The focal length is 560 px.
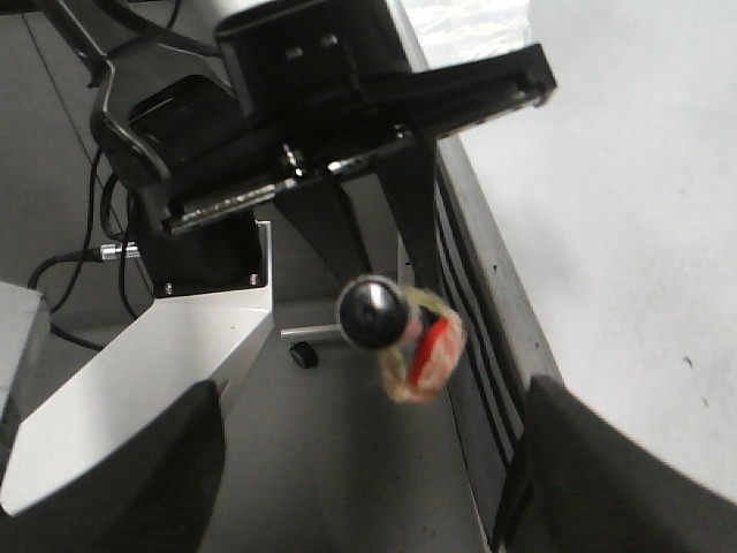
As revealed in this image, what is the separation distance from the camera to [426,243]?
0.657ft

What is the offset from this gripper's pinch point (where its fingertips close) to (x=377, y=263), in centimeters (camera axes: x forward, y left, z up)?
(11.2, -0.1, 3.2)

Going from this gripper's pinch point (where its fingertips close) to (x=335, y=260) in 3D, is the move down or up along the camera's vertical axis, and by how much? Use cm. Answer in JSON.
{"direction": "up", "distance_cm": 3.3}

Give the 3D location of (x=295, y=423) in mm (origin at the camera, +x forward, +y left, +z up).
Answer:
(1103, 152, -310)

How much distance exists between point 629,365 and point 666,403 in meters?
0.024

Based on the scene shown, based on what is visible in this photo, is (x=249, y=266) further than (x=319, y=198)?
Yes

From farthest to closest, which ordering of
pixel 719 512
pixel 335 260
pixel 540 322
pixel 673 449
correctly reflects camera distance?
pixel 540 322 → pixel 673 449 → pixel 335 260 → pixel 719 512

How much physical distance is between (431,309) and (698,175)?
0.642ft

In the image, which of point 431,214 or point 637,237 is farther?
point 637,237

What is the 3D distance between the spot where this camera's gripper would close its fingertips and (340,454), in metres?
0.988

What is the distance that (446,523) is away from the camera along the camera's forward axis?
3.014 feet

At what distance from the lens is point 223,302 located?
1.386ft

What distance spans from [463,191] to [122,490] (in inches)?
13.55

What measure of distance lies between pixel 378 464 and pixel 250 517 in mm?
239

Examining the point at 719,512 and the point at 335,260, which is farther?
the point at 335,260

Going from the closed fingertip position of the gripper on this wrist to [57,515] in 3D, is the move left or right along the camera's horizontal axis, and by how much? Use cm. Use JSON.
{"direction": "left", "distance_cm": 4.0}

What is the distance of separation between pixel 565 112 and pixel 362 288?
0.915ft

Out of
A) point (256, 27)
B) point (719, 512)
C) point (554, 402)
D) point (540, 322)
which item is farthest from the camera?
point (540, 322)

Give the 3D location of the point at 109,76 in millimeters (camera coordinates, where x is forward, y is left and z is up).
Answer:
(324, 150, 107)

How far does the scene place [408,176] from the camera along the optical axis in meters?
0.199

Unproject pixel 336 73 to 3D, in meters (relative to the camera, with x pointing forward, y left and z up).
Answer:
(0.190, 0.012, 0.064)

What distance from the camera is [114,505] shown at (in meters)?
0.072

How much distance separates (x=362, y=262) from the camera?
8.19 inches

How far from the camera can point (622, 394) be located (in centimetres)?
25.9

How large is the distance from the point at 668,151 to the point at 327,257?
0.642 ft

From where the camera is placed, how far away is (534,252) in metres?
0.332

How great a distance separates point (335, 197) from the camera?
7.89 inches
